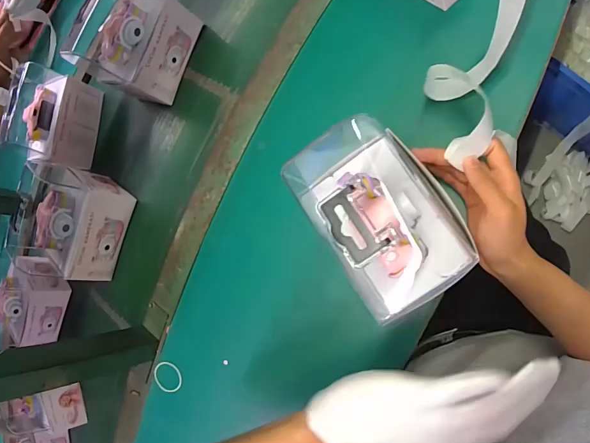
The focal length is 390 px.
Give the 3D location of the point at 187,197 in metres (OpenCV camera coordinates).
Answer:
(-0.156, -0.032, 0.551)

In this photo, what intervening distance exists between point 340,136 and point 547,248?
1.137 feet

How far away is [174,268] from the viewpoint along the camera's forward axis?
54.9cm

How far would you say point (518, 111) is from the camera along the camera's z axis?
14.95 inches

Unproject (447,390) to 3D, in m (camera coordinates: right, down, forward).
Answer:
(0.080, 0.097, 0.194)

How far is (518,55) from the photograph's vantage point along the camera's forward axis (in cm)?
37.8

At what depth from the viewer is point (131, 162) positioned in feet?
2.009

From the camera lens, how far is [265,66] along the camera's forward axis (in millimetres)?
517

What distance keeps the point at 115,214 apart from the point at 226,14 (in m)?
0.374

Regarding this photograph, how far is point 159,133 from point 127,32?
0.545 ft

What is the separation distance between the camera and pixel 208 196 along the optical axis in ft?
1.748

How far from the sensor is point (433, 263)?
0.323 meters

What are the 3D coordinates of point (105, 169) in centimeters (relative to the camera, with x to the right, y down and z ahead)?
(-35.0, -8.4, 65.0)

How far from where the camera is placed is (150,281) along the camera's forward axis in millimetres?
584

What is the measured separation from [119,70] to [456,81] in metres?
0.453

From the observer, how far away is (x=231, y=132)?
52.5 cm

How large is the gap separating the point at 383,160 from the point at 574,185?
0.937m
